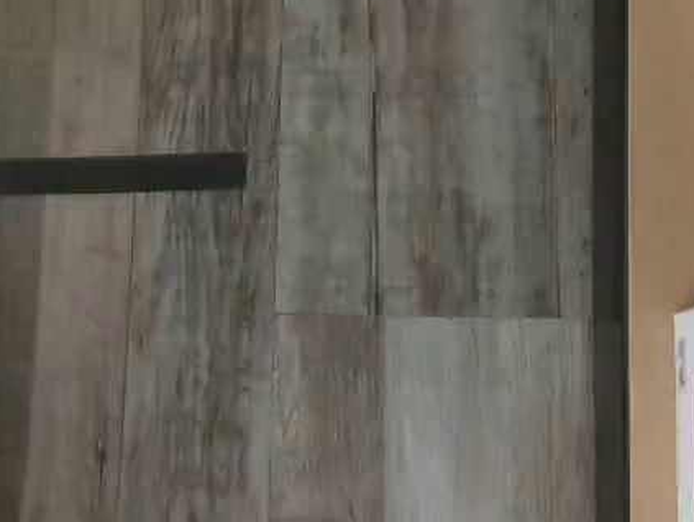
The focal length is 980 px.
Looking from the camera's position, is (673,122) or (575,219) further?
(575,219)

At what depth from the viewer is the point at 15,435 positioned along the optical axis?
0.476 m

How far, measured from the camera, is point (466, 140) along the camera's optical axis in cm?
48.1

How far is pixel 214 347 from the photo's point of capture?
0.474 meters

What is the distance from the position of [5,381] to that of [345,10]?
24.7 cm

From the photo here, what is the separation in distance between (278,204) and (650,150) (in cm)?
17.6

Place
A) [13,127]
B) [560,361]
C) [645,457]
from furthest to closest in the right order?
[13,127], [560,361], [645,457]

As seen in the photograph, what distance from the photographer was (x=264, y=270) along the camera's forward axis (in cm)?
47.8

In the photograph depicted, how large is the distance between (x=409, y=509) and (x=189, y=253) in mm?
160

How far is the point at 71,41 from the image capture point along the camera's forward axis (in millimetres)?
502

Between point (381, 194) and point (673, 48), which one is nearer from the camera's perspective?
point (673, 48)

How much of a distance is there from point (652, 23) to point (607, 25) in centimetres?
7.8

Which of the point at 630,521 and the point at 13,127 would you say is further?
the point at 13,127

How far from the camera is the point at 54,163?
1.620ft

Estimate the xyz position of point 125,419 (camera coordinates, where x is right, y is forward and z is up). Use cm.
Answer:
(-10.6, 47.3, -7.6)

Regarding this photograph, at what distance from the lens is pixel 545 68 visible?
483 mm

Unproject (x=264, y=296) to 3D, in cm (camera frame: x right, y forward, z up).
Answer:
(-4.0, 47.6, -1.7)

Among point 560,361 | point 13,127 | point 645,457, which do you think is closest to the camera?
point 645,457

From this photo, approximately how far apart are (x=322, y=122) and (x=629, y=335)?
0.598 ft

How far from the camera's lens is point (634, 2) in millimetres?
409

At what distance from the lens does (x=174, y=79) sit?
0.495 meters

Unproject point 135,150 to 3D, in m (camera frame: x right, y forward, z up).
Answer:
(-0.106, 0.492, 0.055)
